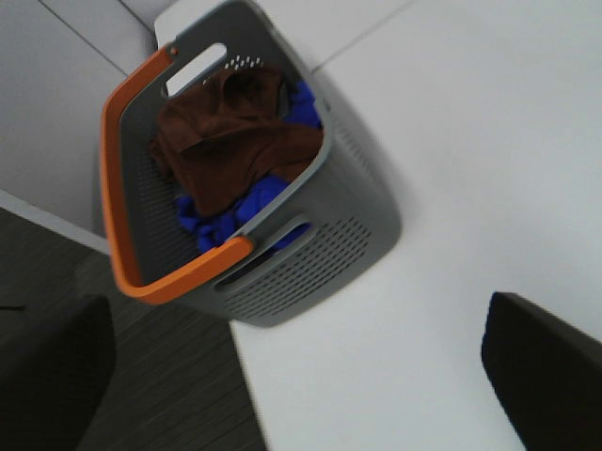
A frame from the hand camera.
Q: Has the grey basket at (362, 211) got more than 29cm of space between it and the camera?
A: yes
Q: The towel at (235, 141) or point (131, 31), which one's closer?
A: The closer one is the towel at (235, 141).
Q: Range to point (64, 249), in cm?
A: The depth is 213.0cm.
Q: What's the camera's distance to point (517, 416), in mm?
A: The camera is 107mm from point (517, 416).
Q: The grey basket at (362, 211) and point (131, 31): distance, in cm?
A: I get 89.8cm.
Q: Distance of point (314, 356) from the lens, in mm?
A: About 522mm.
